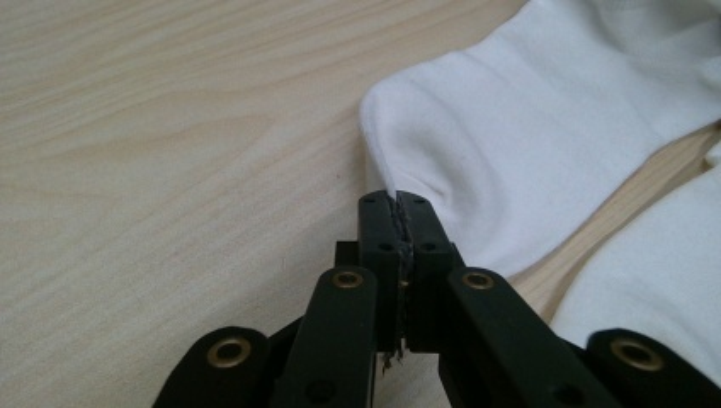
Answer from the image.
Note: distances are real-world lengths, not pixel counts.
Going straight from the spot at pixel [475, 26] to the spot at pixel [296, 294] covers 6 in.
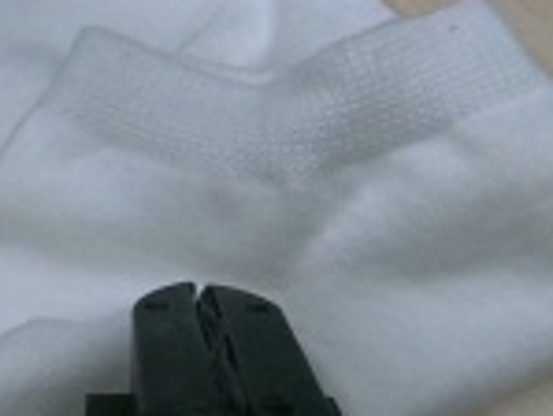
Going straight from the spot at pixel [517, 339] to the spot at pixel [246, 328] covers 2 in.
